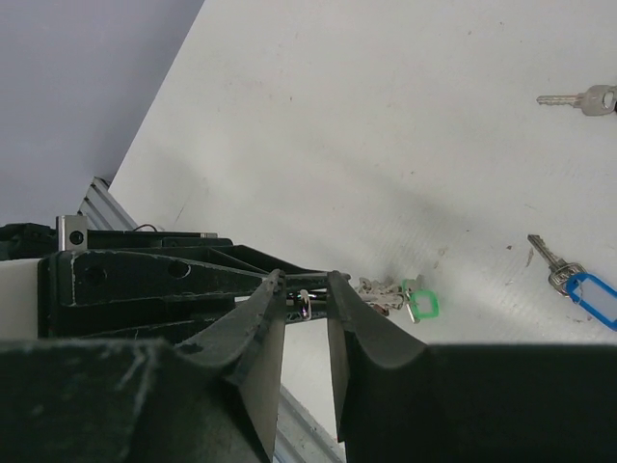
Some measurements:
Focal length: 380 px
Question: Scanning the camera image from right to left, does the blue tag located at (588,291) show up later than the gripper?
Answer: no

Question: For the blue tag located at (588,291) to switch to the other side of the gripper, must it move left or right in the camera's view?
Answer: left

